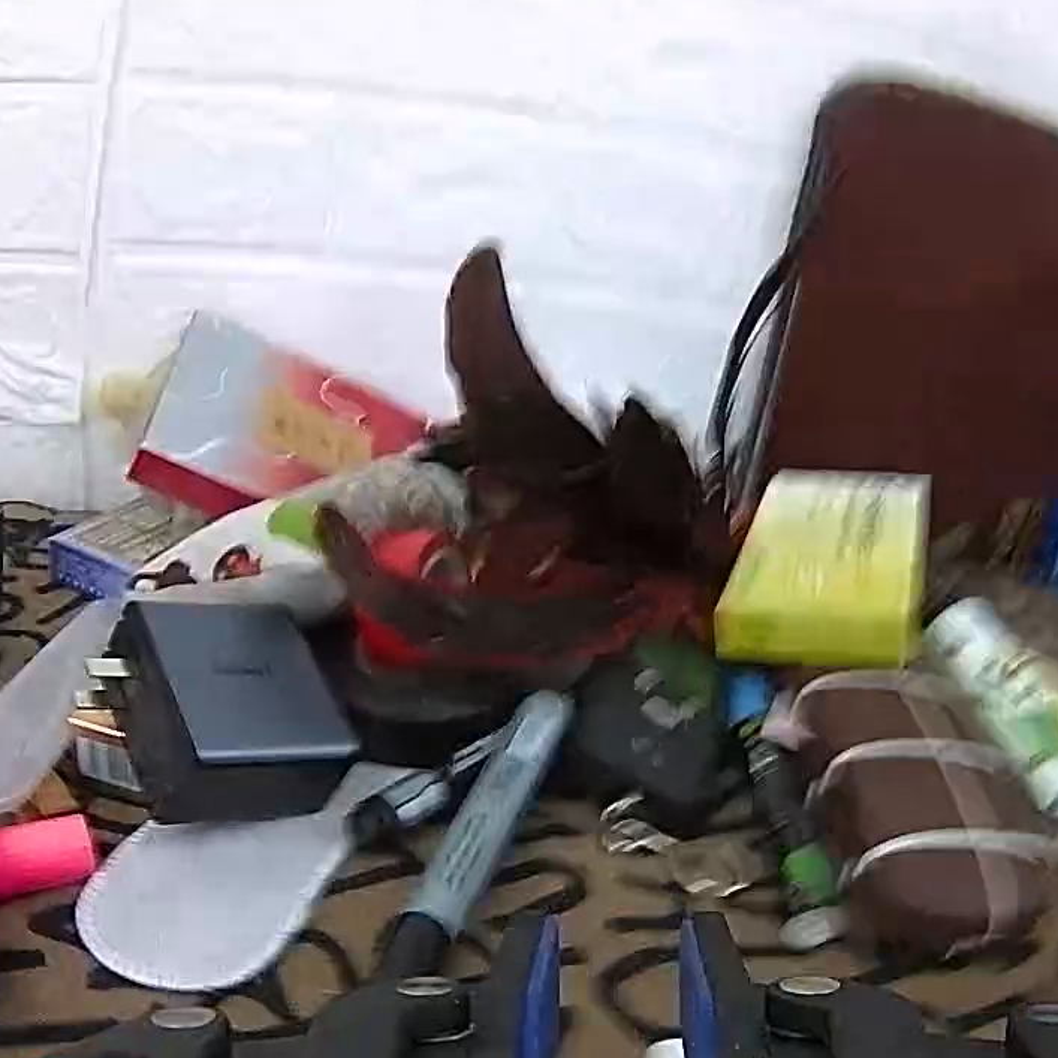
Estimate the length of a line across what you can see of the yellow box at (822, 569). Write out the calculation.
Actual span: about 7.0 cm
Edges: (734, 565), (924, 574)
Apparent span = sqrt((924 - 734)^2 + (574 - 565)^2) = 190 px
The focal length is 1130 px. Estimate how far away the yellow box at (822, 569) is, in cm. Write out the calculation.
Depth = focal length * actual span / apparent span = 1130 * 7.0 / 190 = 41.6 cm
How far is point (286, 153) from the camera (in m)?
0.43
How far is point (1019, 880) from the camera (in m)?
0.32
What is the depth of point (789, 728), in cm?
36.5
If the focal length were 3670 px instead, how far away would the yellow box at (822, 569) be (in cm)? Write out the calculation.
Depth = focal length * actual span / apparent span = 3670 * 7.0 / 190 = 135.2 cm
